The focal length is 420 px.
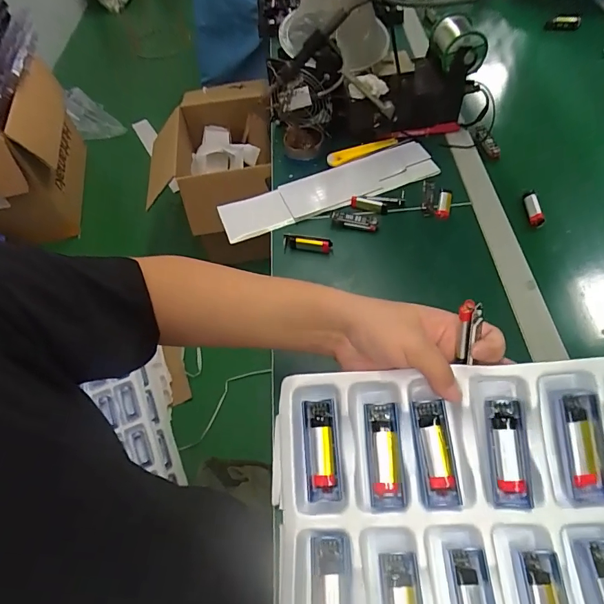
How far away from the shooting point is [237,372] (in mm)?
1346

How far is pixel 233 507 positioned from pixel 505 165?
2.129ft

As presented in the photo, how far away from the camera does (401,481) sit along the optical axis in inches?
13.25

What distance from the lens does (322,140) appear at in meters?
0.711

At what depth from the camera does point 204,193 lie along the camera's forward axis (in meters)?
1.318

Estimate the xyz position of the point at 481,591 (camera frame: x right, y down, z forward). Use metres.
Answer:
(0.130, 0.208, 0.306)

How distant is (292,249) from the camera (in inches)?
23.68

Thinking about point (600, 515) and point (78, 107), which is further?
point (78, 107)

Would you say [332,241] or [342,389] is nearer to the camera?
[342,389]

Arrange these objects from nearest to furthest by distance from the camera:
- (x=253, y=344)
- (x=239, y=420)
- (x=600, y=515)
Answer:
1. (x=600, y=515)
2. (x=253, y=344)
3. (x=239, y=420)

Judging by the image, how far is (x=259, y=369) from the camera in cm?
133.8

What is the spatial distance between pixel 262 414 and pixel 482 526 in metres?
1.030

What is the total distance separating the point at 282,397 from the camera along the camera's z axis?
373mm

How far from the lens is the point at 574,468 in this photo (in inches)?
12.43

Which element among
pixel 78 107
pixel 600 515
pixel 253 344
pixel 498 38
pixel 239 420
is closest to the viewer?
pixel 600 515

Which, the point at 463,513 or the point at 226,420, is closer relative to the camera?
the point at 463,513

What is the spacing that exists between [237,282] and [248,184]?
888 mm

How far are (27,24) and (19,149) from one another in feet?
1.699

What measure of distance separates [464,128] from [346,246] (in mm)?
339

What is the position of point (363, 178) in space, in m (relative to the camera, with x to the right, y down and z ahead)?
(0.095, -0.191, 0.645)

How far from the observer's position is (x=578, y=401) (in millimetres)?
319

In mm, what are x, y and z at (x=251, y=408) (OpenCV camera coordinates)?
(-156, 327, 1310)

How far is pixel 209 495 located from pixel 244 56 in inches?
72.56
